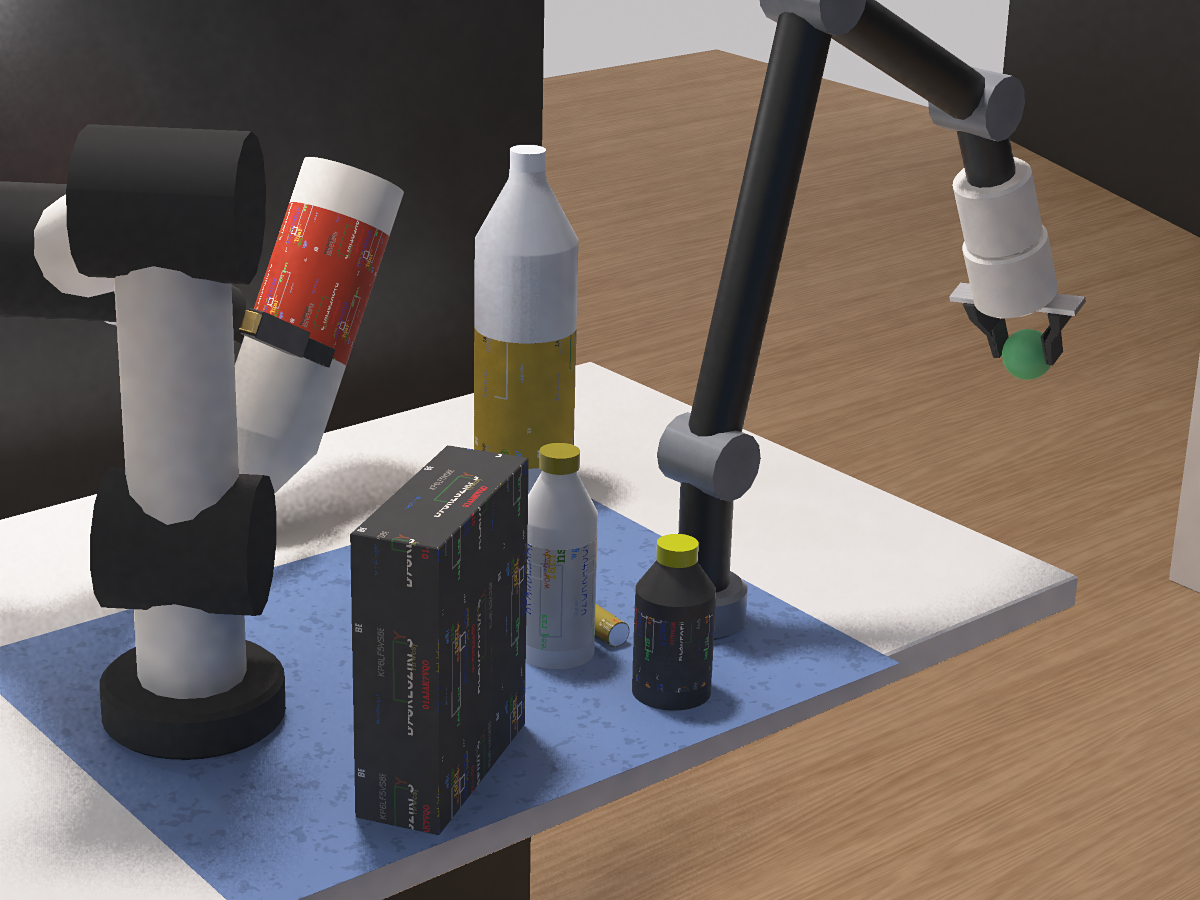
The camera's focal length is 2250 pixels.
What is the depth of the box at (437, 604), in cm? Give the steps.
Physical size ≈ 25.5 cm
Edge pixels: (434, 833), (440, 451)
Apparent size = √((440 - 434)² + (833 - 451)²) = 382 px
Depth = focal length × physical size / apparent size = 2250 × 25.5 / 382 = 150.2 cm
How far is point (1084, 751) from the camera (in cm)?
346.7
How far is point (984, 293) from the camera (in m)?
1.931
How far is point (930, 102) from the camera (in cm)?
180.9
